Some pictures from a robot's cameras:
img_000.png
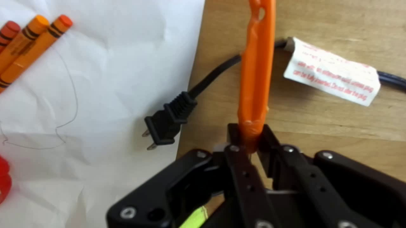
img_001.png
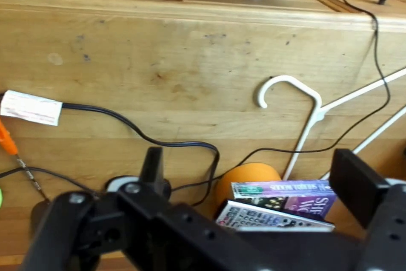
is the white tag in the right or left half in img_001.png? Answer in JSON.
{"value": "left"}
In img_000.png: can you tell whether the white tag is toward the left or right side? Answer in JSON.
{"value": "right"}
